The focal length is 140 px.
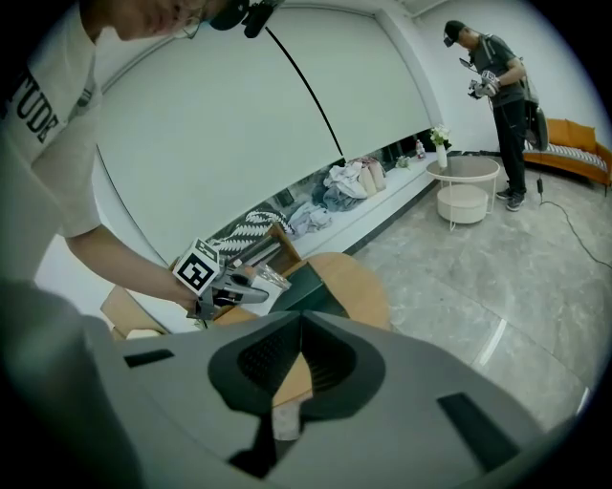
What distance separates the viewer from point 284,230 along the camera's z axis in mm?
736

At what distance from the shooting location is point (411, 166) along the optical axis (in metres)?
1.23

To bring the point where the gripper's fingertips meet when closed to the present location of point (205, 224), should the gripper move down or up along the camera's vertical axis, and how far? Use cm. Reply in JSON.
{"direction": "up", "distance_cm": 18.0}

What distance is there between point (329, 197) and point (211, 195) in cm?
93.5

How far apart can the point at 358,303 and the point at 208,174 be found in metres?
1.15

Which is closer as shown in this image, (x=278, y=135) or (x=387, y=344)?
(x=387, y=344)

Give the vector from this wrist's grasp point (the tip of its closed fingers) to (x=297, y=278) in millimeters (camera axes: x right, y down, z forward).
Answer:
(-19, 83, 424)

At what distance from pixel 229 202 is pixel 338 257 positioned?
0.85m

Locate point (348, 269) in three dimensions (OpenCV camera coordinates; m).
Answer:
(0.167, 0.107, 0.535)

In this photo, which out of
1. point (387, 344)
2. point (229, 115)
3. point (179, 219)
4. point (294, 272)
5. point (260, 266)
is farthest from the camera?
point (179, 219)

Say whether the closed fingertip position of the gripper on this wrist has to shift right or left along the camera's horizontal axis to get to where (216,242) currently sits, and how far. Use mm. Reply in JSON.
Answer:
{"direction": "left", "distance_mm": 490}

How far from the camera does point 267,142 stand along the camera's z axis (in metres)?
0.91

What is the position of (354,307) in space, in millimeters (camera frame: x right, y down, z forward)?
(149, 196, 402)

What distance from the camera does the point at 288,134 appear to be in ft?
3.04

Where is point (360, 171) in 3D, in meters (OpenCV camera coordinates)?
(0.431, -0.542, 1.007)

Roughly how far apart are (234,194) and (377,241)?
4.028 ft

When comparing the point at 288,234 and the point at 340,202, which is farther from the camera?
the point at 340,202

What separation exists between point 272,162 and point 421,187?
153.6 centimetres

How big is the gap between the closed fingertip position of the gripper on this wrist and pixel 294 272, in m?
0.47

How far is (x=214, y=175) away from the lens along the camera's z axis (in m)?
0.87

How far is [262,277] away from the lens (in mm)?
309

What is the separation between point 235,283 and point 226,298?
0.04 meters

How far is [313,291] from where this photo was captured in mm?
450

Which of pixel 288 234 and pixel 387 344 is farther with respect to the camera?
pixel 288 234

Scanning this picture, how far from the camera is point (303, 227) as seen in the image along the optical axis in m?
1.11

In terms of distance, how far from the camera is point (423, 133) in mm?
1286

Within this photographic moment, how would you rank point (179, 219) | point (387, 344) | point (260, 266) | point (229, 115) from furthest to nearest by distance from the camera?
point (179, 219)
point (229, 115)
point (260, 266)
point (387, 344)
